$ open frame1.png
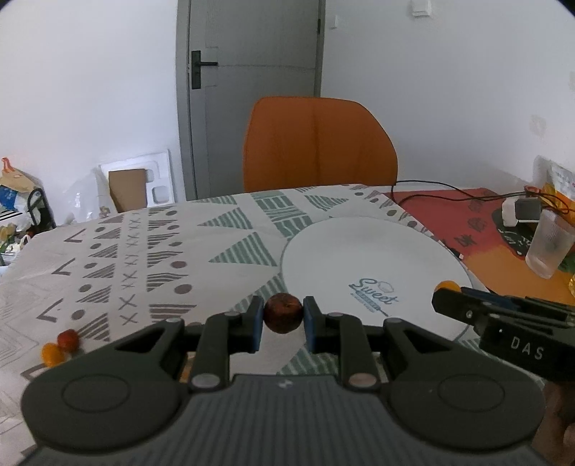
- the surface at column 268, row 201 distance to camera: 0.445 m
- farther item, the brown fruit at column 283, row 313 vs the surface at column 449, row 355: The brown fruit at column 283, row 313
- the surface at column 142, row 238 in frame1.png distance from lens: 0.341 m
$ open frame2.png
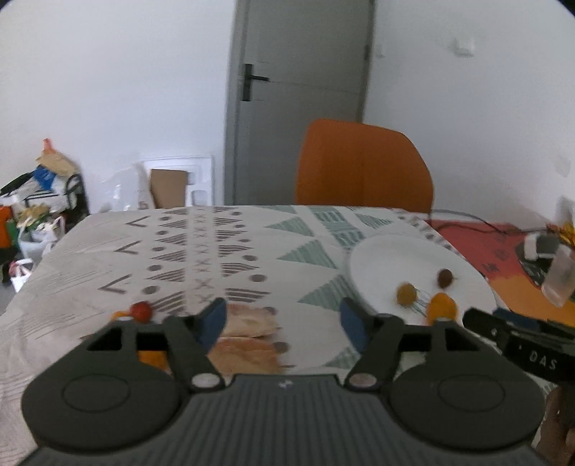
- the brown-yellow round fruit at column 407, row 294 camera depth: 0.281 m
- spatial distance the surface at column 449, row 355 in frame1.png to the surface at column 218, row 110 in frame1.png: 1.613 m
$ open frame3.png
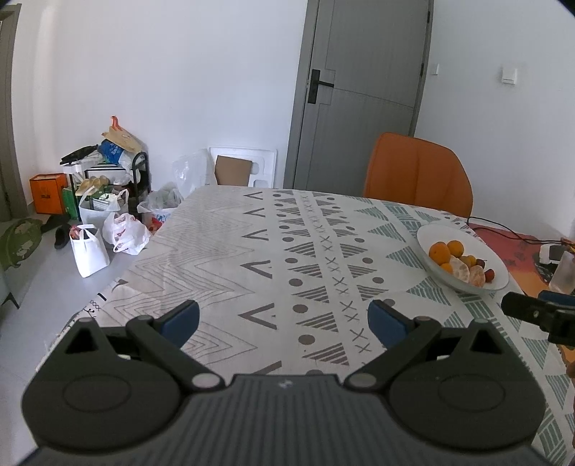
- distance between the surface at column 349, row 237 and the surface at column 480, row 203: 1.057 m
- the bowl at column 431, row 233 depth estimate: 0.471 m
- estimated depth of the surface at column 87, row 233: 1.115 m
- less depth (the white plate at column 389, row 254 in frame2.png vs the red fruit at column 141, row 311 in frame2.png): The red fruit
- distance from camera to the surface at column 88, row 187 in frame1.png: 1.184 m
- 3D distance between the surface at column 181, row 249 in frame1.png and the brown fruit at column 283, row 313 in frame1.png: 0.229 m
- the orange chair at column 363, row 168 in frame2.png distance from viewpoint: 0.789 m
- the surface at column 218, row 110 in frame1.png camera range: 1.399 m
